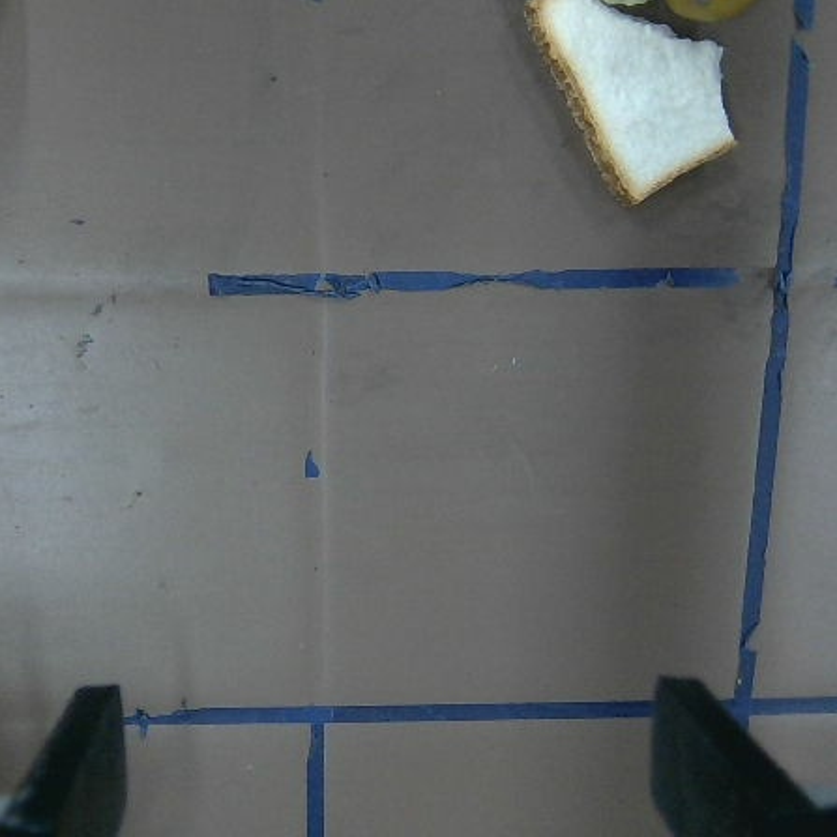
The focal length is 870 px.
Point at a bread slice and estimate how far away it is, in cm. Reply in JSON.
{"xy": [641, 87], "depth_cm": 40.8}
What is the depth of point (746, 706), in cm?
48.6
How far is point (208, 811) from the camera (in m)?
0.50
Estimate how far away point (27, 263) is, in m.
0.44
